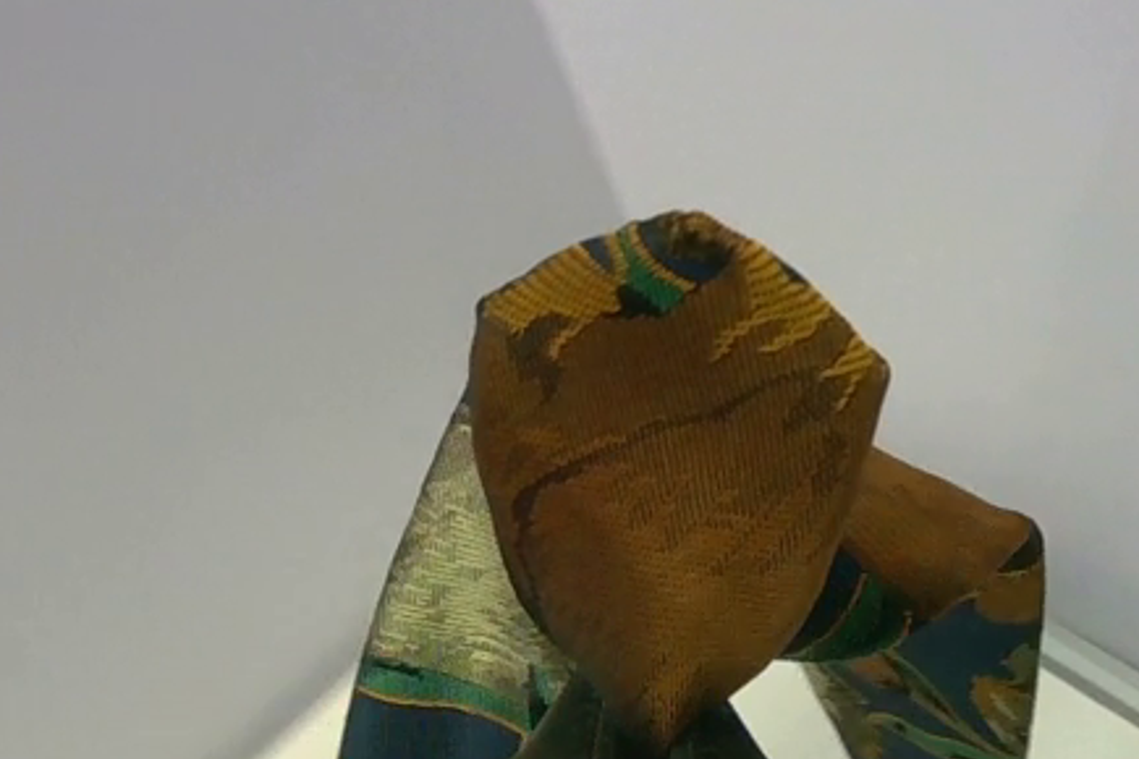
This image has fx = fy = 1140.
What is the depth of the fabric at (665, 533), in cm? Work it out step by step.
Physical size ≈ 5.0 cm
Endpoints: (646, 220), (678, 734)
Apparent size = √((678 − 646)² + (734 − 220)²) = 515 px
Distance = focal length × physical size / apparent size = 1140 × 5.0 / 515 = 11.1 cm
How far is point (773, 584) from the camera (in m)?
0.11
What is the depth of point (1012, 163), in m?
0.39
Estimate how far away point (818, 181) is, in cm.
48.1
